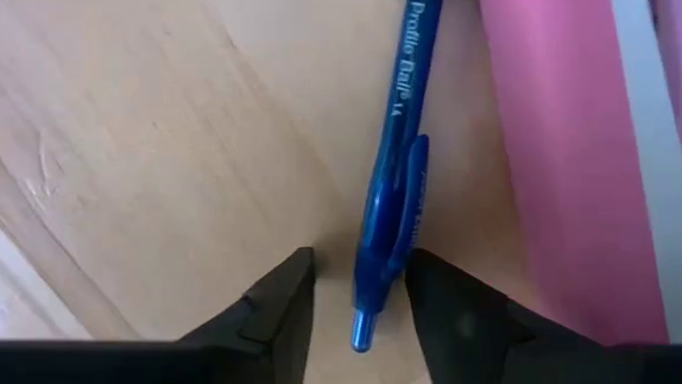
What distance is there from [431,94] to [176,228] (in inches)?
3.18

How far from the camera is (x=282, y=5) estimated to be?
0.337 ft

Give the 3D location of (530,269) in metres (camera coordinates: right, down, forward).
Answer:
(0.053, 0.022, 0.108)

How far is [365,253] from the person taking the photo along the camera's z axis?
0.301 ft

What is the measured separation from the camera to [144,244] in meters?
0.110

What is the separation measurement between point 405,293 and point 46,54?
0.120m

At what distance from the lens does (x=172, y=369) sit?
3.3 cm

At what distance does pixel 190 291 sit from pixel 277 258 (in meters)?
0.028

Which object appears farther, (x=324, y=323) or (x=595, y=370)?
(x=324, y=323)

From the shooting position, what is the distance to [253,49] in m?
0.104

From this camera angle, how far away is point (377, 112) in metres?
0.106

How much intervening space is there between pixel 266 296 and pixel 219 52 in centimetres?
6.8

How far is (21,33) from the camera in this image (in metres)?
0.103

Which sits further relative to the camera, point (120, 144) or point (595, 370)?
point (120, 144)

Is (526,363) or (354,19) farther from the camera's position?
(354,19)

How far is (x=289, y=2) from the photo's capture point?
10.3 cm

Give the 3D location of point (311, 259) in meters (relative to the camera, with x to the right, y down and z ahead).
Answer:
(-0.007, 0.017, 0.094)

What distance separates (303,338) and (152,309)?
2.23 inches

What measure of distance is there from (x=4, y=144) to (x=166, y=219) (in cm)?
5.1

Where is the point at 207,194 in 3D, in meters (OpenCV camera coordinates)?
(-0.038, 0.001, 0.108)

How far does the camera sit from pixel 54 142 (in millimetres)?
106
